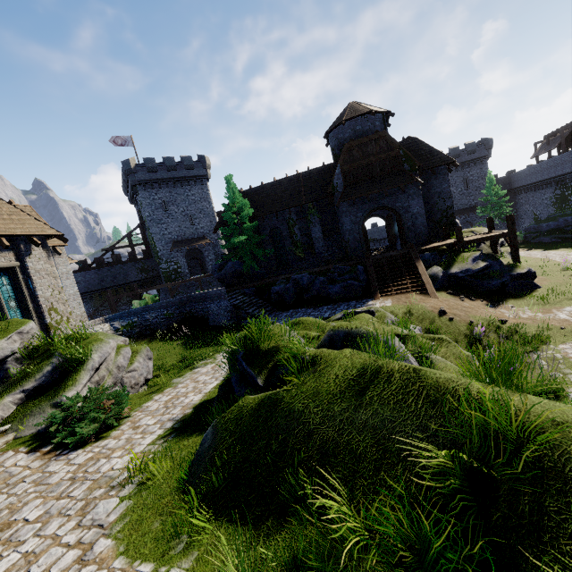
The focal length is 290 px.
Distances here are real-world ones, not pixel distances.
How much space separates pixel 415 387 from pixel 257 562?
274cm

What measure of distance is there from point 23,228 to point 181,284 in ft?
88.2

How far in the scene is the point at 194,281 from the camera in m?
41.9

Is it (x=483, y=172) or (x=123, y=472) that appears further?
(x=483, y=172)

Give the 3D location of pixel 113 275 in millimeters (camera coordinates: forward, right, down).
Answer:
(38750, -23311, -1393)

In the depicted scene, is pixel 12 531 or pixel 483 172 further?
pixel 483 172

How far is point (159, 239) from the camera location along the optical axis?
40.1 metres

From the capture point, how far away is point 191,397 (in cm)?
868

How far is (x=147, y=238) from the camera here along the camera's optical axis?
4334 cm

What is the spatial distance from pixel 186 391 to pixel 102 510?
467cm

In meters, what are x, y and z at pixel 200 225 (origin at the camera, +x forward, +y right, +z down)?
(42.94, -12.81, -9.06)

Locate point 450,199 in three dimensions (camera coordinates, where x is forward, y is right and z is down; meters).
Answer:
(23.77, 13.63, -7.17)

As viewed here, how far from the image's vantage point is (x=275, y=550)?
3207 millimetres

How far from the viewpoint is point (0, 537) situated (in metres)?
4.48

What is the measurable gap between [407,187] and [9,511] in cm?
2463

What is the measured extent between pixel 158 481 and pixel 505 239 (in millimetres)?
23151

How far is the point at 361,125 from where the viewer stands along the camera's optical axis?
24656mm

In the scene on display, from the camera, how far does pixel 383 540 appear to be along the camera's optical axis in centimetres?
273

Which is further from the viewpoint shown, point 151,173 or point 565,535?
point 151,173

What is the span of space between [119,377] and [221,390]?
4.42 metres

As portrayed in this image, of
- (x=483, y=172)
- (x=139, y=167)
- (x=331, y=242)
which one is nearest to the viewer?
(x=331, y=242)

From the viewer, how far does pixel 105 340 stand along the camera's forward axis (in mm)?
10430

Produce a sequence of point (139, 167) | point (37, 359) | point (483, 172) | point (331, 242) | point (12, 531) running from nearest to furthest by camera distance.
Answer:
1. point (12, 531)
2. point (37, 359)
3. point (331, 242)
4. point (139, 167)
5. point (483, 172)
